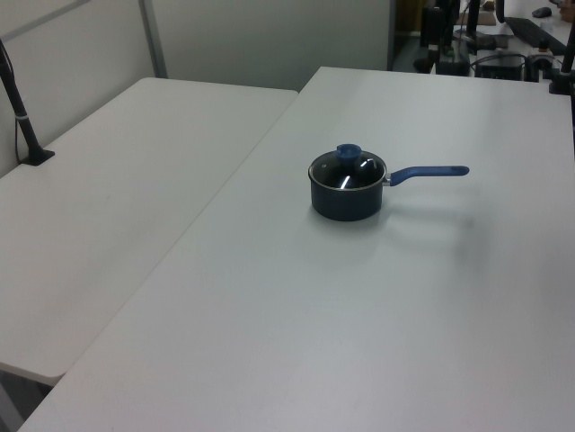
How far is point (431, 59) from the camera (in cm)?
101.3
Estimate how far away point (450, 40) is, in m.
1.075
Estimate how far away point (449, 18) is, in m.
0.983
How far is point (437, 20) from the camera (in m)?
0.955
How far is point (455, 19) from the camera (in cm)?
103.6
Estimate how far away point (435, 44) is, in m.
0.990
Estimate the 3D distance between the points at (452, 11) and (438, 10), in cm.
4.9
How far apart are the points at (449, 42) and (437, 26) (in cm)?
13.3
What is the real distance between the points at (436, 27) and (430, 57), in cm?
6.3
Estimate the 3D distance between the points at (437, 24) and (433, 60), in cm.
7.3
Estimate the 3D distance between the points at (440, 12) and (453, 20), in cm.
10.9
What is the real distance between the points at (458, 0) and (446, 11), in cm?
9.3
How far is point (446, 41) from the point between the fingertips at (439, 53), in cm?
4.4
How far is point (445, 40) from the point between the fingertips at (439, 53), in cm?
4.4
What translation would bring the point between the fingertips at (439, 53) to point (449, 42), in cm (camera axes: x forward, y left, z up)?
2.3, -2.6, 2.8
